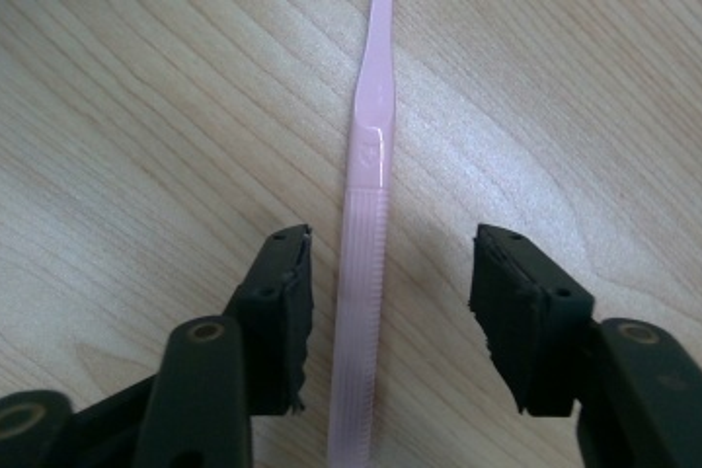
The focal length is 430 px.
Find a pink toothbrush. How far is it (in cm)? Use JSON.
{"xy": [363, 254], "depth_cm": 12.8}
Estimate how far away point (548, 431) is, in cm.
13.3
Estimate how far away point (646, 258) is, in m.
0.13
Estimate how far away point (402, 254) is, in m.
0.13
